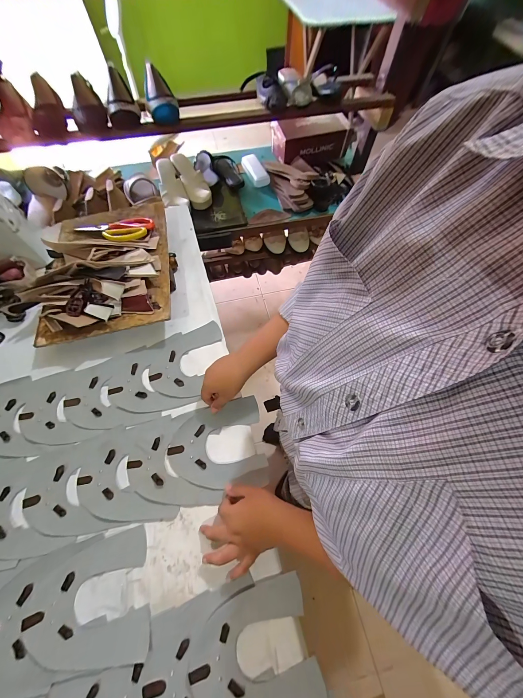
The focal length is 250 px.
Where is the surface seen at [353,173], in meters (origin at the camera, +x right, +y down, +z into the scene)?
(0.366, -0.694, 1.008)

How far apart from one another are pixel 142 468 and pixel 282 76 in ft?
3.61

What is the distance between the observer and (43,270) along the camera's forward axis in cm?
61.1

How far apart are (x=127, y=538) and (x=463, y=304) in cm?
51.8

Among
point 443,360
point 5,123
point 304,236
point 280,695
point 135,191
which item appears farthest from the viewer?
point 304,236

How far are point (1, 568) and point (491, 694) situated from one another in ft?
1.90

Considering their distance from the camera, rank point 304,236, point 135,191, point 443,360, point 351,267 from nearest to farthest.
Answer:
point 443,360 < point 351,267 < point 135,191 < point 304,236

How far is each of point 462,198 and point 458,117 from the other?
0.05 m

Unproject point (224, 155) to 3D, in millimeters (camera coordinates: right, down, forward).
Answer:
(-147, -777, 1023)

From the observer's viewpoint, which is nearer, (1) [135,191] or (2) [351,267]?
(2) [351,267]

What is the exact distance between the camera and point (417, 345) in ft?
0.52

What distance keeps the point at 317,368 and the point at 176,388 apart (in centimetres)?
34.3

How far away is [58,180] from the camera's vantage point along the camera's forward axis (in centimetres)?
92.7

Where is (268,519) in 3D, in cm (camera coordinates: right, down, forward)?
(0.9, 23.4, 34.9)

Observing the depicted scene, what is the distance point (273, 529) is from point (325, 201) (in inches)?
40.90

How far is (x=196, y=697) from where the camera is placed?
324 mm

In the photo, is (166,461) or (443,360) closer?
(443,360)

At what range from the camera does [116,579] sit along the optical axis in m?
0.38

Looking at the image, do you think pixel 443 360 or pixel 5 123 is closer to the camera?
pixel 443 360

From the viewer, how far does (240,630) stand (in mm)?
352

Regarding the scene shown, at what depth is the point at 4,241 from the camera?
0.55 metres

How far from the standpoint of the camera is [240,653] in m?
0.34

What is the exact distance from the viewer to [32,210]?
84.9cm
